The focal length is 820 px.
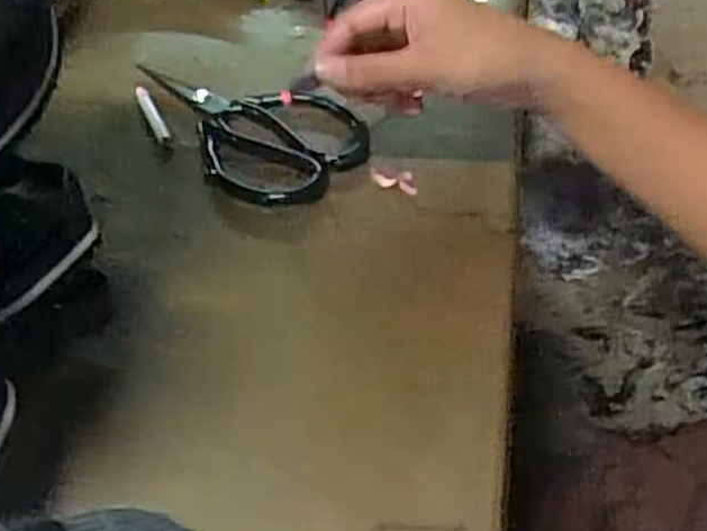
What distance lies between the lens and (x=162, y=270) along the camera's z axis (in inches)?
18.18

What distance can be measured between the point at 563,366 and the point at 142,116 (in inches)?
16.85

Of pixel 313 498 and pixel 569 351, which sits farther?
pixel 569 351

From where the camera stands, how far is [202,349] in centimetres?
43.2

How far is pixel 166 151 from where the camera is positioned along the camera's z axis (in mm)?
536

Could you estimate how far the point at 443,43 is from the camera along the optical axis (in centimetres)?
43.3

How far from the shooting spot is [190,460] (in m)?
0.387

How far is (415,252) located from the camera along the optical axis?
47.1 cm

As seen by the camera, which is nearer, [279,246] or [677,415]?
[279,246]

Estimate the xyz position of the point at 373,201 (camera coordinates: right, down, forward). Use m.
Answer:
(0.012, -0.038, 0.493)

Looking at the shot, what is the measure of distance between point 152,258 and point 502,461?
22.6cm

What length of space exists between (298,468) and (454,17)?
24.4 cm

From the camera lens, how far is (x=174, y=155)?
0.534 meters

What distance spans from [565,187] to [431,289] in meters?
0.214

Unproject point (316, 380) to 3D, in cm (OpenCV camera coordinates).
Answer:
(-1.9, 5.9, 42.5)

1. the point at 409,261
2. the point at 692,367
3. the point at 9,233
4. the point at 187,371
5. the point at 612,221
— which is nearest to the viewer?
the point at 9,233

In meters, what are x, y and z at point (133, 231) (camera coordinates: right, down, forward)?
(-0.131, -0.020, 0.488)

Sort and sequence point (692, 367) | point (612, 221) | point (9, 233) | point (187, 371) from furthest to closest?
point (692, 367)
point (612, 221)
point (187, 371)
point (9, 233)

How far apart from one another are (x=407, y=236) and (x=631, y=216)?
0.212 meters

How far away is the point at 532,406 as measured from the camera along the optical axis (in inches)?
30.91

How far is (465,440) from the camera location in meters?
0.389

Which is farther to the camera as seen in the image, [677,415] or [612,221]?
[677,415]

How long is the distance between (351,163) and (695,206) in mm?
197
